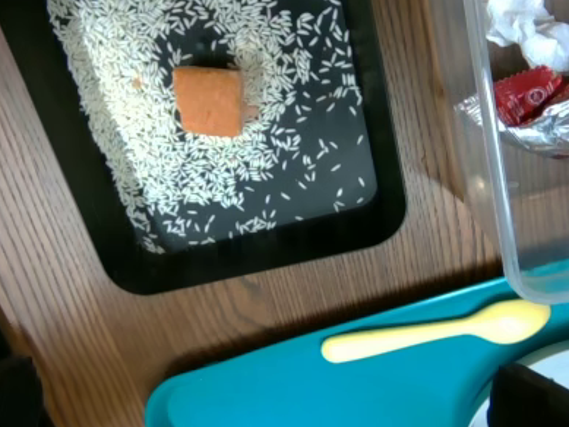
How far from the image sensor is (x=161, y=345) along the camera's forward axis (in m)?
0.36

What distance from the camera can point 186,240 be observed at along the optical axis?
1.060ft

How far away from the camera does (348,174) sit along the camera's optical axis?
0.30 metres

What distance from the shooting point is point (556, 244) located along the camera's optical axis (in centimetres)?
32.4

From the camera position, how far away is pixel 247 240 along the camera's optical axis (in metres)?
0.32

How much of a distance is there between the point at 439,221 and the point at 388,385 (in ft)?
0.44

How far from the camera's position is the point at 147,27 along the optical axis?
0.27 m

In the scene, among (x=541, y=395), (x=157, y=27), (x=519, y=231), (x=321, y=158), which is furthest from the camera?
(x=519, y=231)

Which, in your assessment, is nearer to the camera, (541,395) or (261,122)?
(541,395)

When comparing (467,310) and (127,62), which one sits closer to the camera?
(127,62)

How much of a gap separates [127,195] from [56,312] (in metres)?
0.12

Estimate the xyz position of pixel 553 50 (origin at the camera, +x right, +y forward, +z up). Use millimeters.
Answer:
(131, 236, 80)

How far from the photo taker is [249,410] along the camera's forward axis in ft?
1.23

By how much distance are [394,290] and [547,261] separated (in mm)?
105

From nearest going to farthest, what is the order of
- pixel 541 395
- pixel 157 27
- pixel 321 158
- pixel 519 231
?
pixel 541 395 < pixel 157 27 < pixel 321 158 < pixel 519 231

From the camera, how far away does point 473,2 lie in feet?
0.61

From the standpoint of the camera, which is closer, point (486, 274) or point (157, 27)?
point (157, 27)

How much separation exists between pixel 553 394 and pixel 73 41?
29.1 cm

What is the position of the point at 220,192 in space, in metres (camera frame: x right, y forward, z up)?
(-0.042, 0.310, 0.014)

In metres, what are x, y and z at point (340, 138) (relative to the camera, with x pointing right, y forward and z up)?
(0.034, 0.296, 0.047)

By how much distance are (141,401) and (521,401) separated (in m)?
0.35

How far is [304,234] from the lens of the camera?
31.3cm

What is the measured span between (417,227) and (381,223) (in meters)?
0.04
